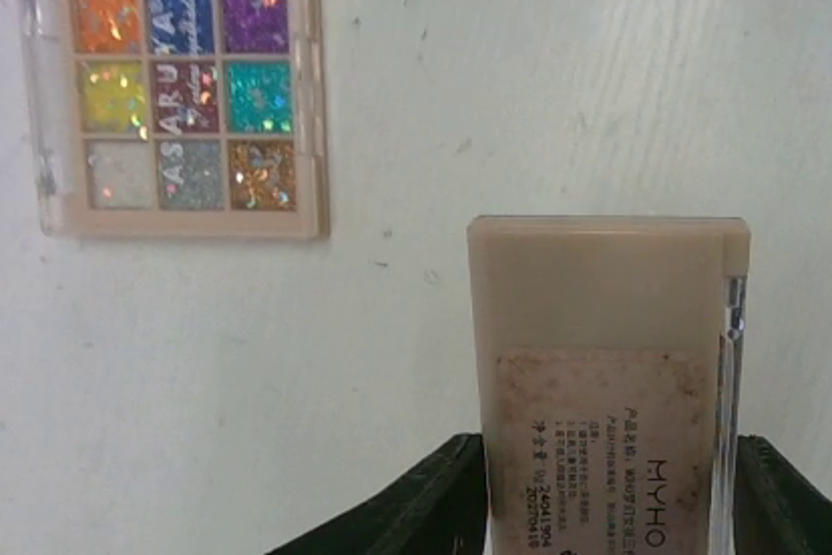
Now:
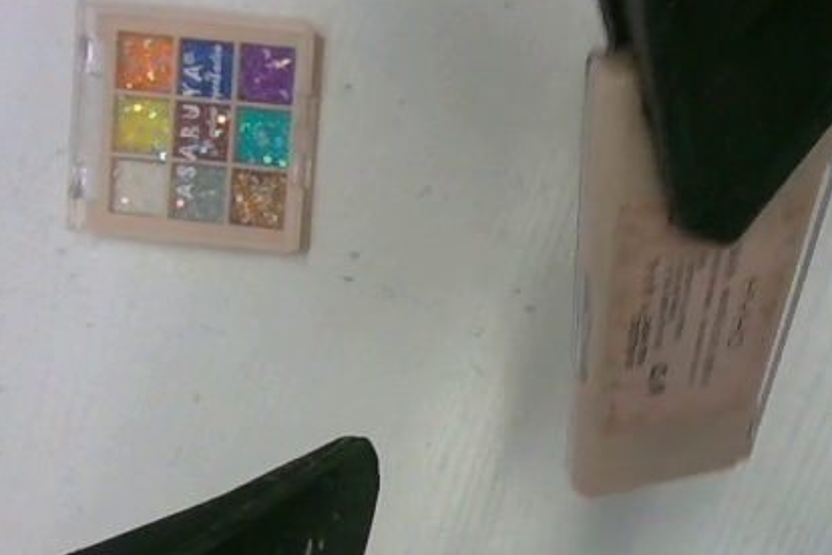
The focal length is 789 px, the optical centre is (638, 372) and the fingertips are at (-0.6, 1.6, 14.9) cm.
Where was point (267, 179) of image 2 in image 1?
[270, 150]
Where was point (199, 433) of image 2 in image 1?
[230, 462]
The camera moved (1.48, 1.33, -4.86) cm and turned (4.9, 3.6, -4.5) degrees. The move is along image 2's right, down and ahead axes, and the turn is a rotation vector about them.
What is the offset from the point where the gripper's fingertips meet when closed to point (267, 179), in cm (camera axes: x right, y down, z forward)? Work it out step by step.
Same point in image 1: (270, 150)
Lens distortion: small
Corrected for the turn = (270, 150) rotated by (-4.9, -3.6, 4.5) degrees = (233, 185)
Shift in x = 233 − 267 = -34 px
Pixels from centre = 233 − 638 = -405 px
Depth = (focal length × move right − pixels from centre × move ahead) ÷ shift = (789 × 1.48 − (-405) × (-4.86)) ÷ (-34) = (1167.72 − 1968.3) ÷ (-34) = -800.58 ÷ (-34) = 23.5 cm
Right of the camera ≈ -11.2 cm
Down from the camera ≈ -5.8 cm
From the fingertips = (right, down, depth) − fingertips = (-11.2, -5.8, 23.5) − (-0.6, 1.6, 14.9) = (-10.6, -7.4, 8.6) cm
Between the fingers? no
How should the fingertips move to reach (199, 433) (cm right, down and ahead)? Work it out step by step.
Same point in image 1: (230, 462)
Lens distortion: small
Corrected for the turn = (230, 462) rotated by (-4.9, -3.6, 4.5) degrees = (151, 500)
Shift in y = 500 − 433 = 67 px
Pixels from centre = 500 − 372 = 128 px
Depth = (focal length × move down − pixels from centre × move ahead) ÷ shift = (789 × 1.33 − 128 × (-4.86)) ÷ 67 = (1049.37 − (-622.08)) ÷ 67 = 1671.45 ÷ 67 = 24.9 cm
Right of the camera = (x − centre x) × depth ÷ focal length = (199 − 638) × 24.9 ÷ 789 = -13.9 cm
Down from the camera = (y − centre y) × depth ÷ focal length = (433 − 372) × 24.9 ÷ 789 = 1.9 cm
From the fingertips = (right, down, depth) − fingertips = (-13.9, 1.9, 24.9) − (-0.6, 1.6, 14.9) = (-13.3, 0.3, 10.0) cm
Between the fingers? no
